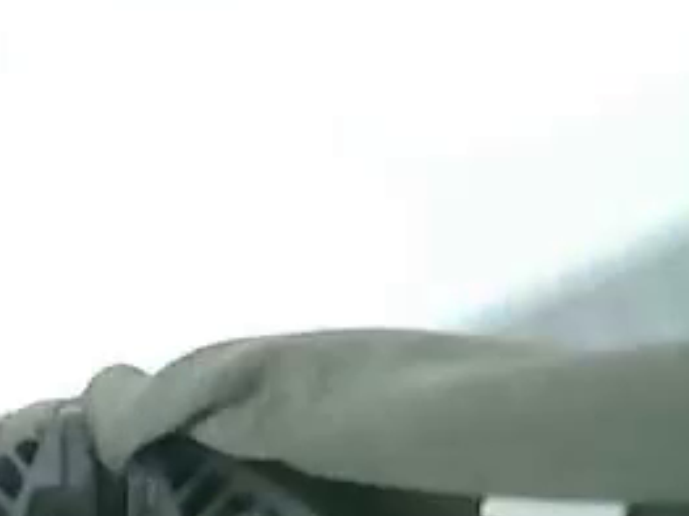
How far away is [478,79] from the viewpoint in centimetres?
54.2

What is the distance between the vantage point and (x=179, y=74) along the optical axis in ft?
1.584

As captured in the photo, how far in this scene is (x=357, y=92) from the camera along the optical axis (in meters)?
0.522

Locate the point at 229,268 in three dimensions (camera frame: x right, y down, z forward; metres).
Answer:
(-0.053, 0.005, 0.541)

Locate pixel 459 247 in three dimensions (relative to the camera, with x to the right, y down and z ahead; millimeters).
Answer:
(55, -5, 584)

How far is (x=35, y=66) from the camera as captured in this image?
18.12 inches

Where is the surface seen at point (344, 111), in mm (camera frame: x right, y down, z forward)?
(0, -65, 525)

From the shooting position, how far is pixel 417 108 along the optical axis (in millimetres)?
539

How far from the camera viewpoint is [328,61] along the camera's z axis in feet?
1.662

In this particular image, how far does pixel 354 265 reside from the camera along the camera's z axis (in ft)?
1.856

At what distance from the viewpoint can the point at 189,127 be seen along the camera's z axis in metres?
0.499

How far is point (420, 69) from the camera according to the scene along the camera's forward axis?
528 millimetres
